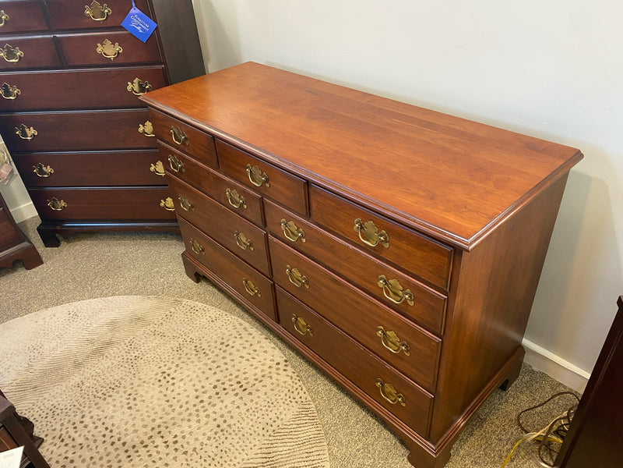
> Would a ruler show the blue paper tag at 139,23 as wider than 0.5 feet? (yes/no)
no
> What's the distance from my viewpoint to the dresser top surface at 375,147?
The camera is 5.9 feet from the dresser top surface at 375,147.
